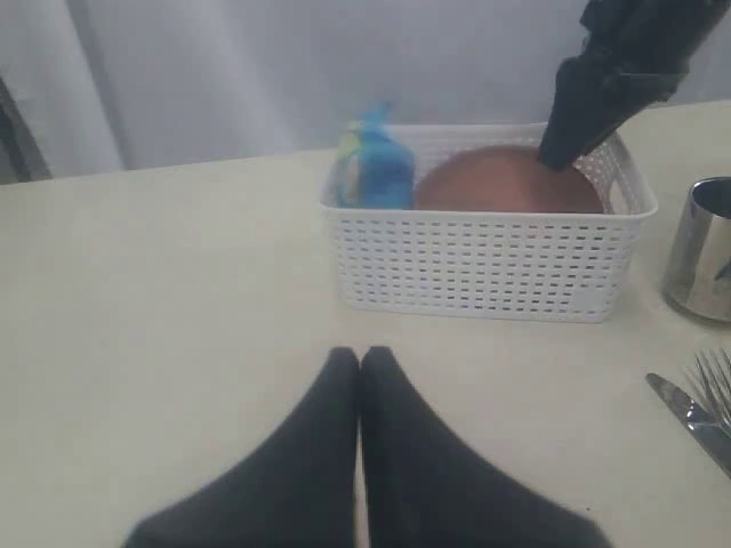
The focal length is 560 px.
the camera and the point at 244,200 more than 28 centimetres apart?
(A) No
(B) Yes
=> (B) Yes
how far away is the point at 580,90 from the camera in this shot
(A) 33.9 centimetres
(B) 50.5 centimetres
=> (A) 33.9 centimetres
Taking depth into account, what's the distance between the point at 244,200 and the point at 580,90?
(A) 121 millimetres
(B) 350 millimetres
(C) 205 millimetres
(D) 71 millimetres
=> (B) 350 millimetres
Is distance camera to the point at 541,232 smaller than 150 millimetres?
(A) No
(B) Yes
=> (A) No
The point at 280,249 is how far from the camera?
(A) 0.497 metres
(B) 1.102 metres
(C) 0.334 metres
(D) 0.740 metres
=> (A) 0.497 metres
